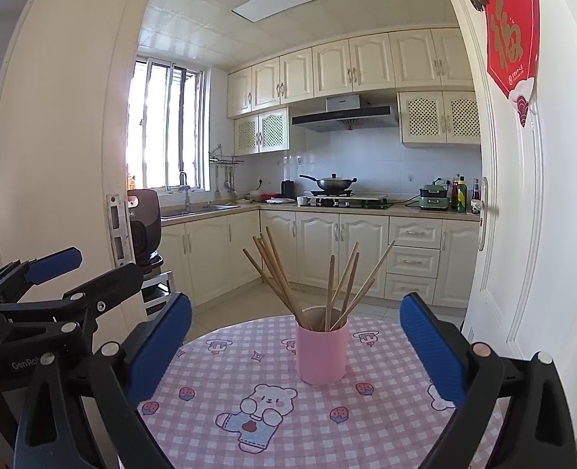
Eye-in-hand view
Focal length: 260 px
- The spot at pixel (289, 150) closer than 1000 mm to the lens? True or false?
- False
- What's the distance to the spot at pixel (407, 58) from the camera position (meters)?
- 1.558 m.
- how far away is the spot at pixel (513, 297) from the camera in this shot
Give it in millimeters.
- Maybe 430 mm.
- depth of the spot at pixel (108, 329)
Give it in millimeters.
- It's about 384 mm away.
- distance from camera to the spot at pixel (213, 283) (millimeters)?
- The camera is 2031 mm from the spot at pixel (213, 283).
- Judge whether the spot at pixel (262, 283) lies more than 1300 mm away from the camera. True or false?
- True
